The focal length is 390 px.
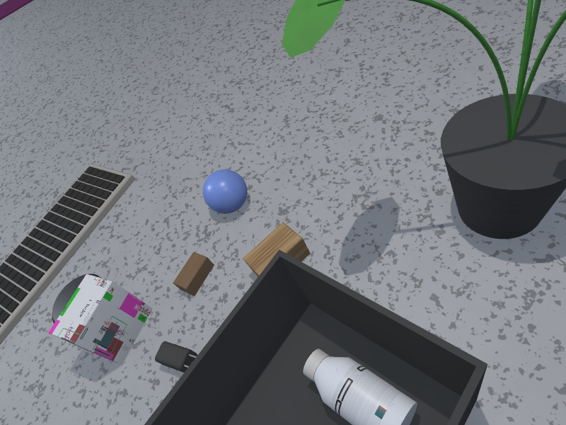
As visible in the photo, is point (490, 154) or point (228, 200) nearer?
point (490, 154)

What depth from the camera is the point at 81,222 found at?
683 millimetres

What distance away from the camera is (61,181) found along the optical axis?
2.659ft

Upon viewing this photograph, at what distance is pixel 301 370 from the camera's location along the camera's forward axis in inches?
17.01

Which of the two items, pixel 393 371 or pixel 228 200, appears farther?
pixel 228 200

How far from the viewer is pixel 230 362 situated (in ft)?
1.27

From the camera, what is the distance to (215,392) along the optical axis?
385 millimetres

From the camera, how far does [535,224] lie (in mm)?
429

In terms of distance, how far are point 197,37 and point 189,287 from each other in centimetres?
73.1

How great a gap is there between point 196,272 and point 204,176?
0.675ft

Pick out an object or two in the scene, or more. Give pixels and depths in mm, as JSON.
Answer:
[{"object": "ball", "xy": [225, 191], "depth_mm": 557}, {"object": "block", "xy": [193, 273], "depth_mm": 529}, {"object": "box", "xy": [102, 319], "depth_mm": 475}]

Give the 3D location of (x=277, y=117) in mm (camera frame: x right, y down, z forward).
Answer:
(-10, -172, 709)

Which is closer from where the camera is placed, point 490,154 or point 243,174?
point 490,154

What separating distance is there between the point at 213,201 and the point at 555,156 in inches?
16.02

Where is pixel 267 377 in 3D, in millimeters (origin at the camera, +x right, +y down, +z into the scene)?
(-18, 185, 439)

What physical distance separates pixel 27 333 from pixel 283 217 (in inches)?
16.81

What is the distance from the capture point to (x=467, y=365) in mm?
288

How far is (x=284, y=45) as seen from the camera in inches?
11.41
